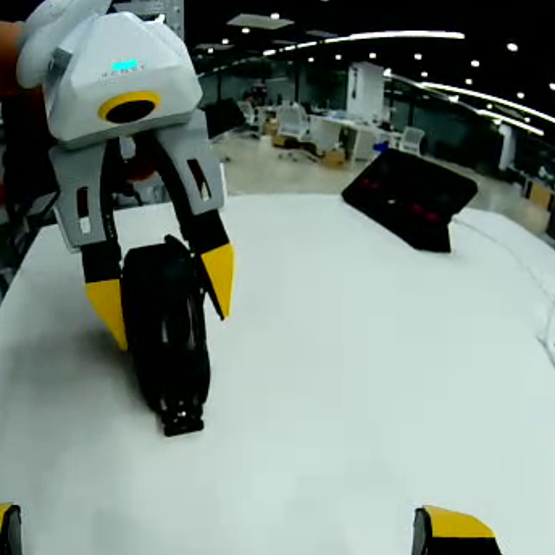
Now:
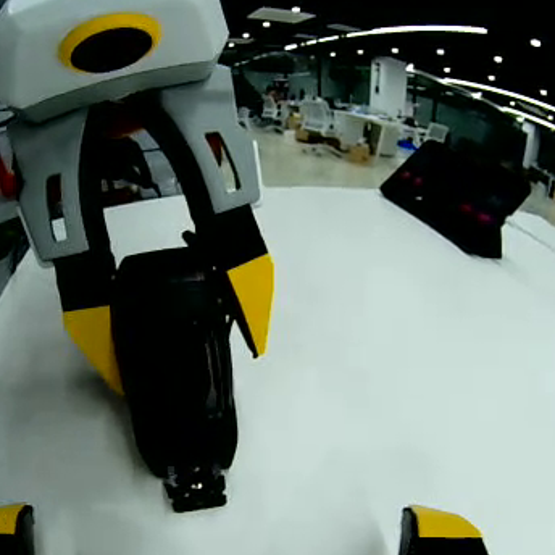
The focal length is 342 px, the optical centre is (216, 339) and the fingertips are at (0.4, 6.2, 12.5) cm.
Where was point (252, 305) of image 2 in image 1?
[219, 280]
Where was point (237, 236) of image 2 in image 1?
[208, 231]
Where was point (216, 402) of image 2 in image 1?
[195, 343]
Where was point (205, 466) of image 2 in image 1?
[187, 399]
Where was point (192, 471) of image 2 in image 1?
[178, 404]
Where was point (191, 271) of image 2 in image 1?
[175, 258]
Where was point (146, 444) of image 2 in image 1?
[143, 377]
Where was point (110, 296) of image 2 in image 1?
[119, 273]
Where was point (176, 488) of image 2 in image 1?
[167, 412]
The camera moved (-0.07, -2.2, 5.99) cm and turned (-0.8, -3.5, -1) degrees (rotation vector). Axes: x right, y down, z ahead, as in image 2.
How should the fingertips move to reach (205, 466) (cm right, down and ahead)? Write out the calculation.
In image 1: (187, 399)
Lens distortion: too large to triangulate
Depth ≈ 14.1 cm
Right of the camera ≈ -0.5 cm
Down from the camera ≈ 5.5 cm
Offset = (right, down, depth) − fingertips = (-0.5, 5.5, 14.1) − (0.4, 6.2, 12.5) = (-0.9, -0.7, 1.6) cm
Between the fingers? no
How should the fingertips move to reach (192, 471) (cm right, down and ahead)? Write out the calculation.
In image 1: (178, 404)
Lens distortion: too large to triangulate
Depth ≈ 14.1 cm
Right of the camera ≈ -1.1 cm
Down from the camera ≈ 5.7 cm
Offset = (right, down, depth) − fingertips = (-1.1, 5.7, 14.1) − (0.4, 6.2, 12.5) = (-1.5, -0.5, 1.6) cm
Between the fingers? no
